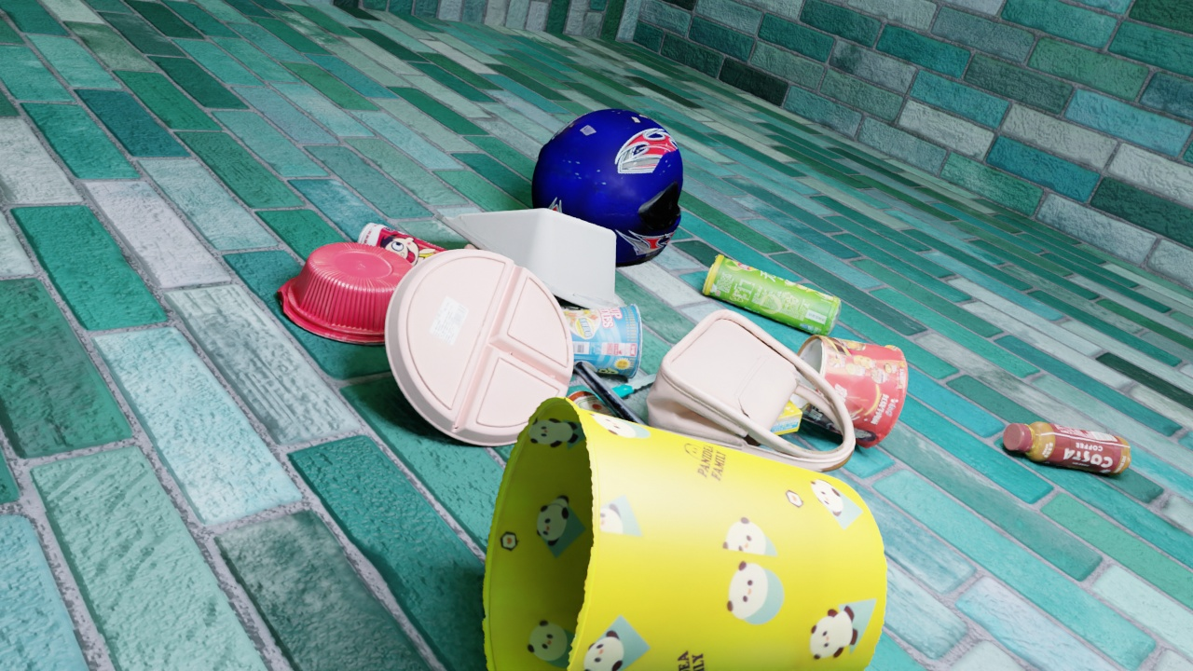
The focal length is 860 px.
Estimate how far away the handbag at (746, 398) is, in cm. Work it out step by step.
Edges: (650, 389), (855, 445)
Physical size across the line of sight ≈ 24.8 cm
Size in pixels = sqrt((855 - 650)^2 + (445 - 389)^2) = 213 px
Distance from the camera = focal length * physical size / size in pixels = 860 * 24.8 / 213 = 100.1 cm
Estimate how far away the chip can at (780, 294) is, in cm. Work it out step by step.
Edges: (707, 272), (836, 319)
Physical size across the line of sight ≈ 22.6 cm
Size in pixels = sqrt((836 - 707)^2 + (319 - 272)^2) = 137 px
Distance from the camera = focal length * physical size / size in pixels = 860 * 22.6 / 137 = 141.9 cm
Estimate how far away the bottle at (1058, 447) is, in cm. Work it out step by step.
Edges: (1002, 434), (1131, 459)
Physical size across the line of sight ≈ 18.6 cm
Size in pixels = sqrt((1131 - 1002)^2 + (459 - 434)^2) = 131 px
Distance from the camera = focal length * physical size / size in pixels = 860 * 18.6 / 131 = 122.1 cm
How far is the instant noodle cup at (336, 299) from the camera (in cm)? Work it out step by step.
Edges: (277, 292), (384, 331)
Physical size across the line of sight ≈ 14.5 cm
Size in pixels = sqrt((384 - 277)^2 + (331 - 292)^2) = 114 px
Distance from the camera = focal length * physical size / size in pixels = 860 * 14.5 / 114 = 109.4 cm
